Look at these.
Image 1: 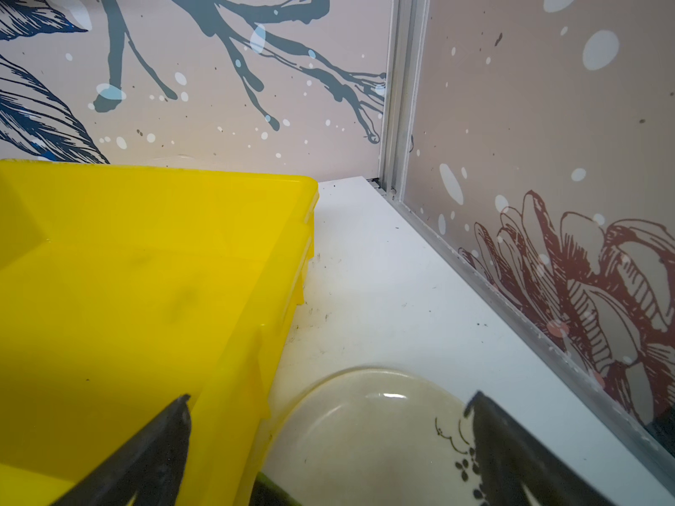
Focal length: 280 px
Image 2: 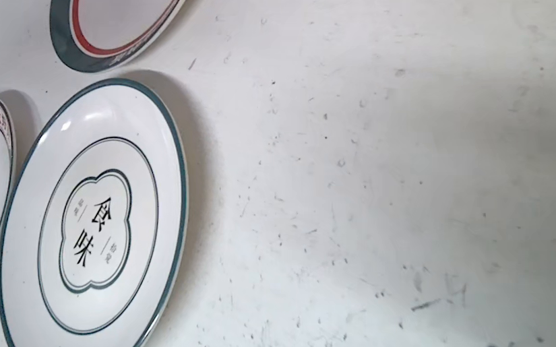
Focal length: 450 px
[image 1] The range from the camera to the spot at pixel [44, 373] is 21 cm.
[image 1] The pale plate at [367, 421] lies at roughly 20 cm from the camera.
